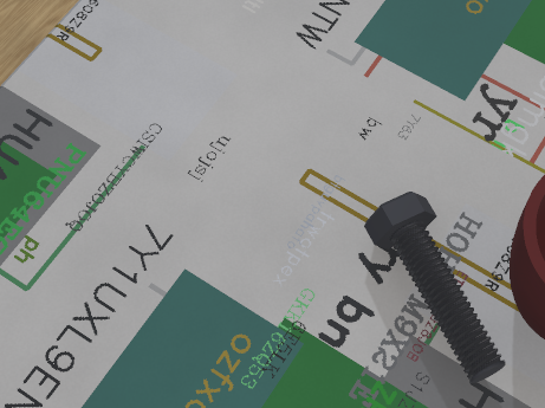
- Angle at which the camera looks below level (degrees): 66
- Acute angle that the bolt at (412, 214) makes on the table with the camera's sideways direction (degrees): 65
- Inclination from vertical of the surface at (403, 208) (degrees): 90
